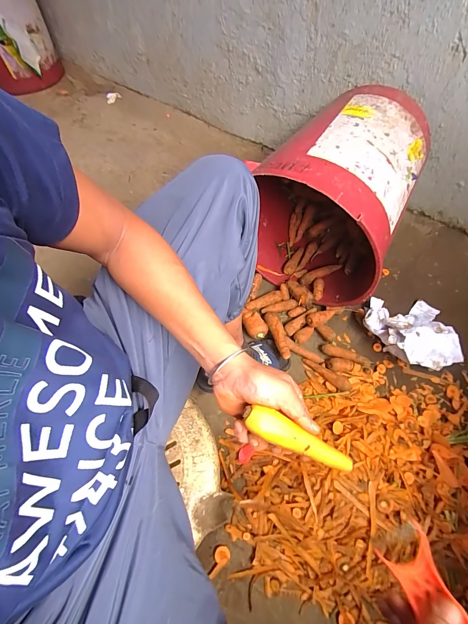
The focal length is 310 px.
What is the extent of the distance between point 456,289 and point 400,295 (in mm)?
183

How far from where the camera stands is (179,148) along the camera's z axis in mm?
1437

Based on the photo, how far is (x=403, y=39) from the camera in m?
0.850

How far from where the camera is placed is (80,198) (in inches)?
12.34

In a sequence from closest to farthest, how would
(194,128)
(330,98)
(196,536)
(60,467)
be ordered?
(60,467) → (196,536) → (330,98) → (194,128)

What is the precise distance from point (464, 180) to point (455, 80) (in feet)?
0.983

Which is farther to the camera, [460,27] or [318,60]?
[318,60]

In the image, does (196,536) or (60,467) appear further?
(196,536)

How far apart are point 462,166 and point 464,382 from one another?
0.672m

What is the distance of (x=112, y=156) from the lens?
1.463 m

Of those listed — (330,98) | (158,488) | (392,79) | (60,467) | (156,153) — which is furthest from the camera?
(156,153)

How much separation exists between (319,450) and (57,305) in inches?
12.26

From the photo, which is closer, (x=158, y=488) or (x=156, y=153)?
(x=158, y=488)

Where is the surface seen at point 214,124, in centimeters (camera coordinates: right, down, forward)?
(-9.4, -91.1, 148.0)

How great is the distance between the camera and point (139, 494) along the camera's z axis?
36.8 centimetres

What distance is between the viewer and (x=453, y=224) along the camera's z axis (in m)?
1.104

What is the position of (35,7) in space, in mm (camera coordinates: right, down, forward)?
(-1098, -1681, 1685)

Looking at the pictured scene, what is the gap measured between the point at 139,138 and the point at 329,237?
109.0cm

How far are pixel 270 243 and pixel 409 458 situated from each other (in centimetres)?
72.9

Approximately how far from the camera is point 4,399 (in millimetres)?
217

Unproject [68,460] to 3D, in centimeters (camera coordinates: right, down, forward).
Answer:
(-13.3, 11.9, 25.3)

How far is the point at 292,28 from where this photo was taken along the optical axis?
0.996m

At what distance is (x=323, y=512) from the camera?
0.661 metres
